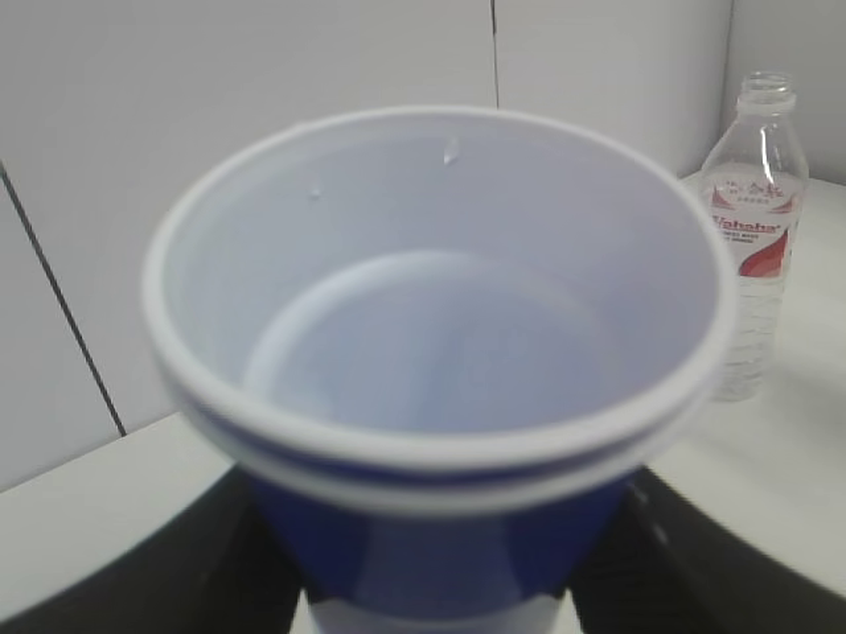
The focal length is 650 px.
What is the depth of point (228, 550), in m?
0.077
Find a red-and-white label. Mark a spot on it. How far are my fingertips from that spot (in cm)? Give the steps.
Where the fingertips would meet: at (435, 466), depth ≈ 12.0 cm
Red-and-white label: at (756, 208), depth ≈ 40.6 cm
Ahead = object depth - fingertip depth = 40.6 - 12.0 = 28.6 cm
Right of the fingertips ≈ 20.4 cm
Down from the fingertips ≈ -8.6 cm
Straight-line distance = √(ahead² + right² + down²) = √(28.6² + 20.4² + (-8.6)²) = 36.2 cm
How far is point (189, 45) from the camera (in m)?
0.438
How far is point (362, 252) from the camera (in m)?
0.125
